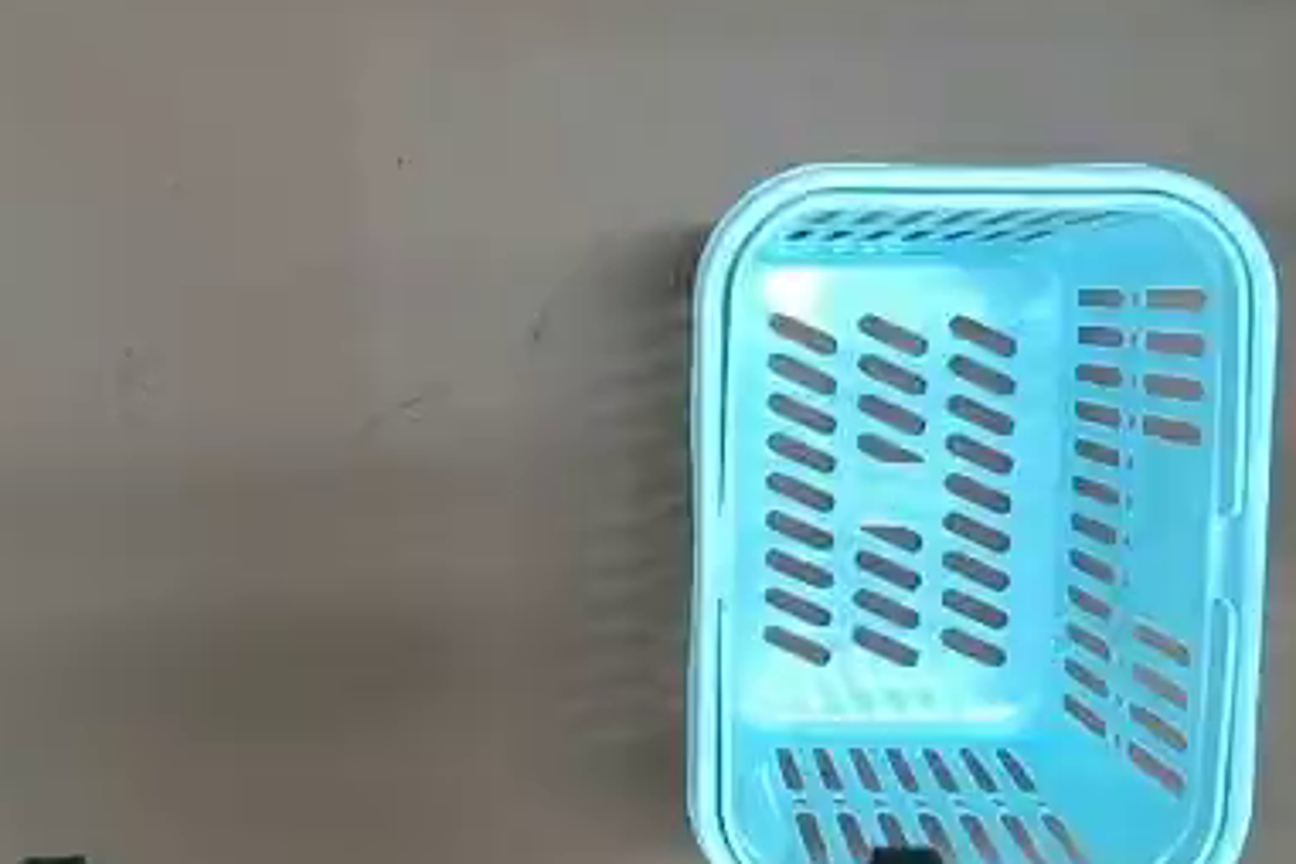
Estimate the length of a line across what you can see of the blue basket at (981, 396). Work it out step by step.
Real size ≈ 19.8 cm
Edges: (700, 545), (1264, 551)
Size in pixels = sqrt((1264 - 700)^2 + (551 - 545)^2) = 564 px
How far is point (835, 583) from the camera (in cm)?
61.5
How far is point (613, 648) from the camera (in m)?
0.622
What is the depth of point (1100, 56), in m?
0.596
